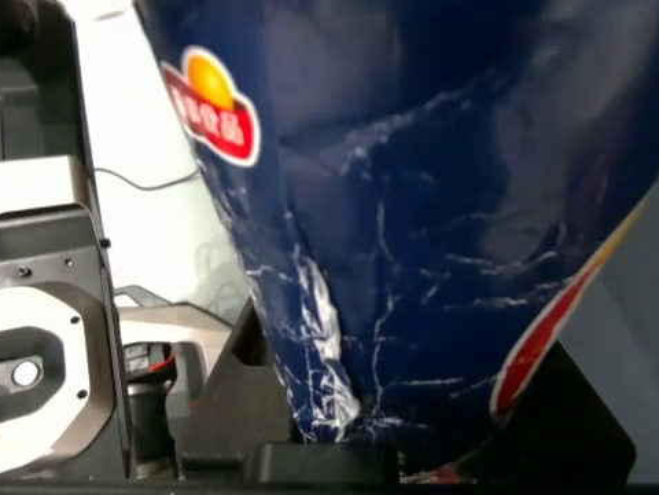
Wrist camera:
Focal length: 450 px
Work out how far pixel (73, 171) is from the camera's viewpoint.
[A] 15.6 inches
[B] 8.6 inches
A

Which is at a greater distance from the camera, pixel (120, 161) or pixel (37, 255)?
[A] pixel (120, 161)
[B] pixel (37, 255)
A

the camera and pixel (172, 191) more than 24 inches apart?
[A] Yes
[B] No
A

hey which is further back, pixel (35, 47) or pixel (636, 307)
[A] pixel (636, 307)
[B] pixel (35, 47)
B

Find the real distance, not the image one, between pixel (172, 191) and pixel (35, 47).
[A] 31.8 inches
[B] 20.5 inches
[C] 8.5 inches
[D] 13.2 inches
A

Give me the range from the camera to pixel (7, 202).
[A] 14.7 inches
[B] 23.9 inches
A

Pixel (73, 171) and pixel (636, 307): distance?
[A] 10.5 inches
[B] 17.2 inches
B

